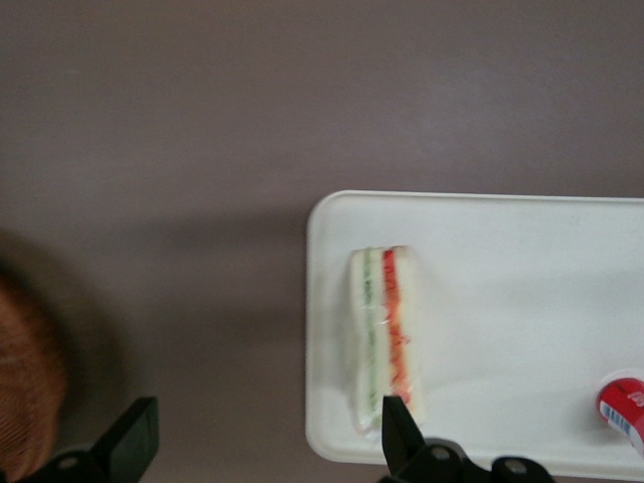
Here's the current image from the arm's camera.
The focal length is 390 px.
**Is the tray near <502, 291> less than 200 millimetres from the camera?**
No

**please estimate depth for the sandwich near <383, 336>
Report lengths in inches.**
Approx. 11.9 inches

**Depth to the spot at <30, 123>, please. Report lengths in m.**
Approx. 0.350 metres

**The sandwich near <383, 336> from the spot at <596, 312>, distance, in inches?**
Approx. 7.9 inches

